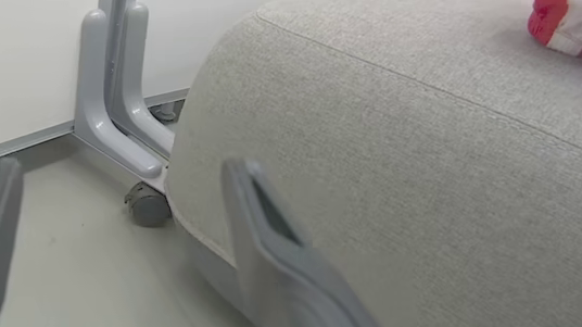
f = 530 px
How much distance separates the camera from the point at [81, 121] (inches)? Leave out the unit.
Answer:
28.2
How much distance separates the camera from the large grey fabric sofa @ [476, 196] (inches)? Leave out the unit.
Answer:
14.8
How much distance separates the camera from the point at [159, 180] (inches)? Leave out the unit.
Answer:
26.9
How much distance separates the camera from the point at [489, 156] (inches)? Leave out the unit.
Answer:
14.7
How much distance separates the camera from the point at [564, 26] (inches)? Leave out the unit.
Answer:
16.3
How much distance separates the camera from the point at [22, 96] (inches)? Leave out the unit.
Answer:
24.1
